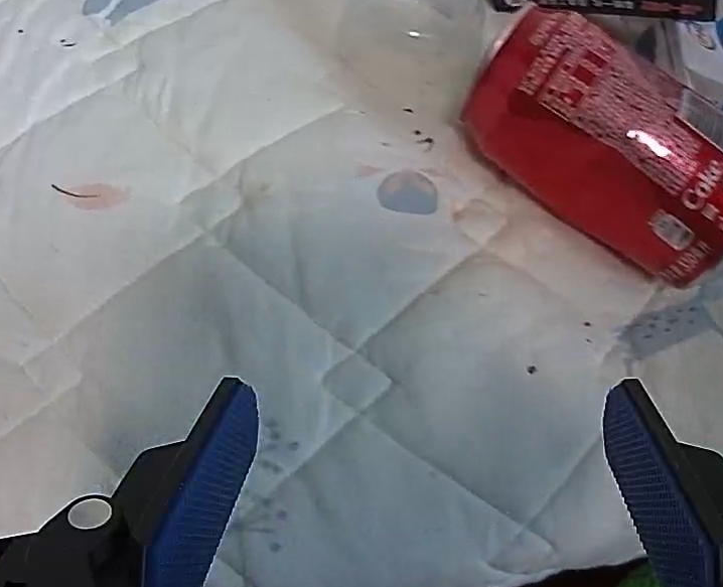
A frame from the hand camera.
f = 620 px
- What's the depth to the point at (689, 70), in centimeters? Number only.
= 22.7
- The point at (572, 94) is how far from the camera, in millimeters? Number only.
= 182
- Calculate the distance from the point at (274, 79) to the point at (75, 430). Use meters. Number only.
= 0.149
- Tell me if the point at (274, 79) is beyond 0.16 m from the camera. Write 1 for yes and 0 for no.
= 1
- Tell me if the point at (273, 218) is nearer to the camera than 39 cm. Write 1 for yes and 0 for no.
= 1
